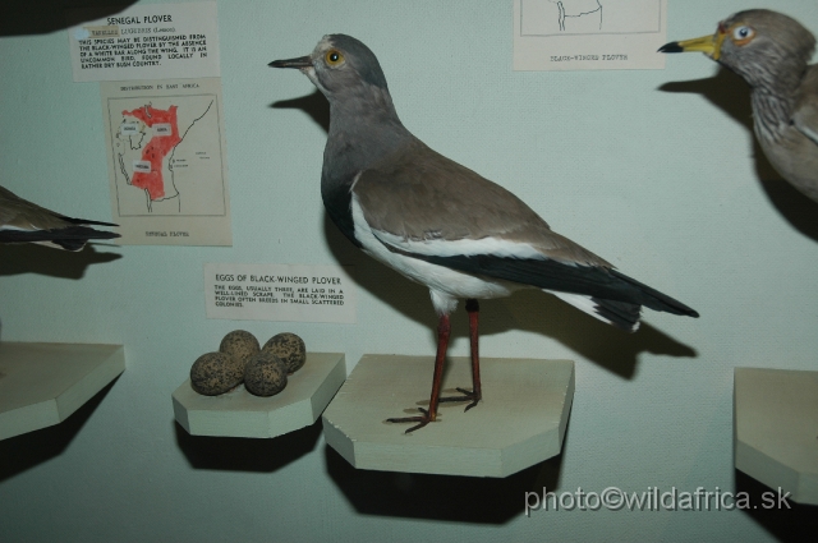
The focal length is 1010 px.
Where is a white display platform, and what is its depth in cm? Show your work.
Location: (455, 432)
Endpoints: (325, 422), (568, 412)
Size in the image = √((568 − 325)² + (422 − 412)²) = 243 px
Actual size ≈ 15.3 cm
Depth = focal length × actual size ÷ size in the image = 1010 × 15.3 ÷ 243 = 63.6 cm
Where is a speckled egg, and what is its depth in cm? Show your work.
Location: (216, 373)
Endpoints: (191, 378), (243, 368)
Size in the image = √((243 − 191)² + (378 − 368)²) = 53 px
Actual size ≈ 3.5 cm
Depth = focal length × actual size ÷ size in the image = 1010 × 3.5 ÷ 53 = 66.7 cm
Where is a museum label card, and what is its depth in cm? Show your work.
Location: (168, 161)
Endpoints: (154, 81), (182, 244)
Size in the image = √((182 − 154)² + (244 − 81)²) = 165 px
Actual size ≈ 12.0 cm
Depth = focal length × actual size ÷ size in the image = 1010 × 12.0 ÷ 165 = 73.5 cm
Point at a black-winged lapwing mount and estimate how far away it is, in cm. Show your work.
Location: (446, 215)
Endpoints: (274, 65), (630, 330)
Size in the image = √((630 − 274)² + (330 − 65)²) = 444 px
Actual size ≈ 26.9 cm
Depth = focal length × actual size ÷ size in the image = 1010 × 26.9 ÷ 444 = 61.2 cm
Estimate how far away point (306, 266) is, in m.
0.731
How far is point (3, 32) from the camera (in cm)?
73.2
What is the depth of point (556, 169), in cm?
68.4
